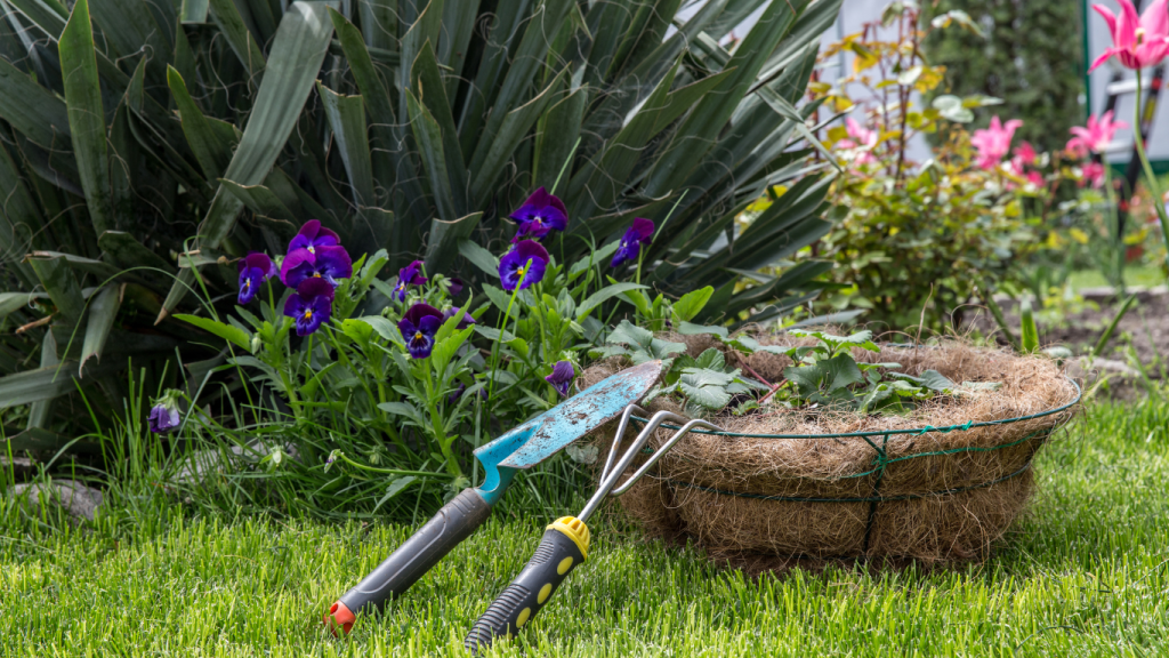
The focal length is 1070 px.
(1) Quick check: how far is the blue metal blade with scratches seen at <562, 426> from the garden trowel seen at <493, 487>?
Solution: about 2.5 inches
(2) How far back from the lens is the hanging basket seen at <863, 467>?
Solution: about 28.7 inches
(3) how far away is the garden trowel seen at <493, 487> from the camera in this shot
Solution: about 28.4 inches
(4) Check the length of the garden trowel seen at <493, 487>.
Solution: about 11.0 inches
(5) Estimate the distance between the camera and the blue metal blade with scratches seen at <562, 426>.
Solution: about 28.0 inches
(6) How far is it from the small rock seen at <62, 497> over to the hanging basket seen at <863, 467>?
Solution: about 28.5 inches
